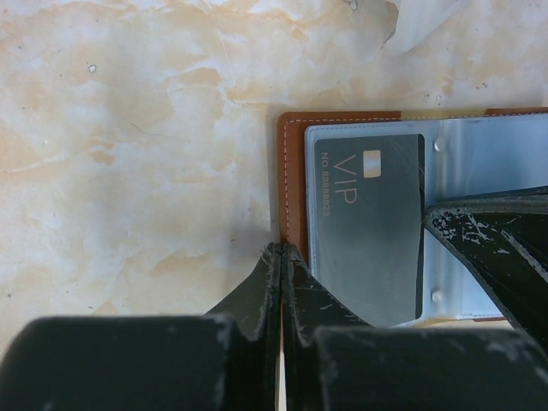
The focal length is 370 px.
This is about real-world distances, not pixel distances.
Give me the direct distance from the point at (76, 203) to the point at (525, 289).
6.3 inches
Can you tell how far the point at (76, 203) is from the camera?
5.1 inches
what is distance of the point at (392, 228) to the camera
6.2 inches
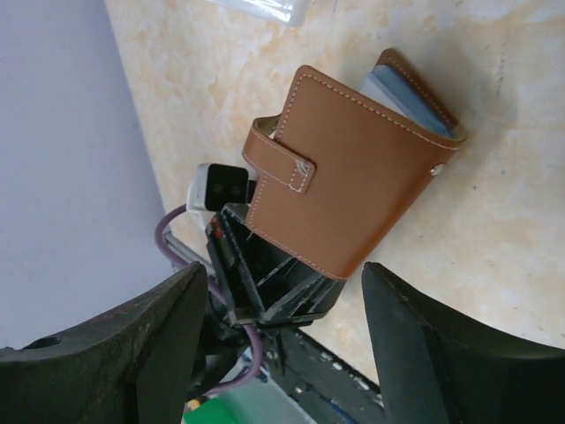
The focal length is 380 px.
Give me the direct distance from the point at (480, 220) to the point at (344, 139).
3.1 inches
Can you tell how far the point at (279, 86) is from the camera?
11.4 inches
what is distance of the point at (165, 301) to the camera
4.0 inches
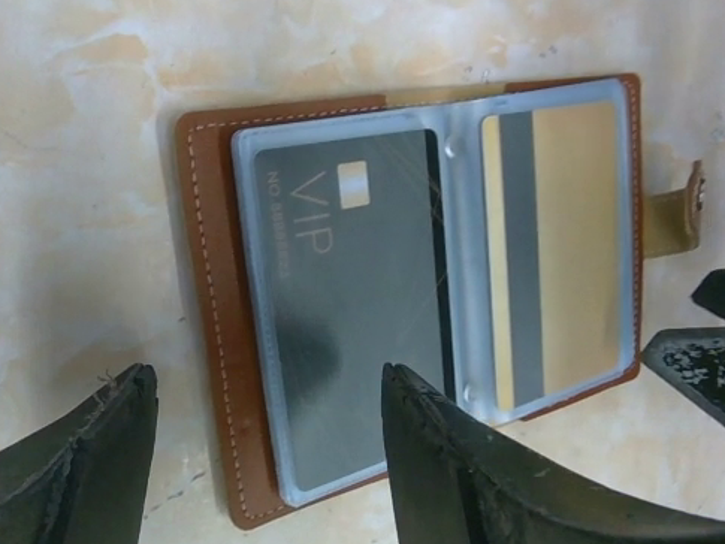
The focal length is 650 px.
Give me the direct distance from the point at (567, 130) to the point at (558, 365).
2.8 inches
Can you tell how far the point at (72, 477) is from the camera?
3.1 inches
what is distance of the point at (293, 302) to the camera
6.1 inches
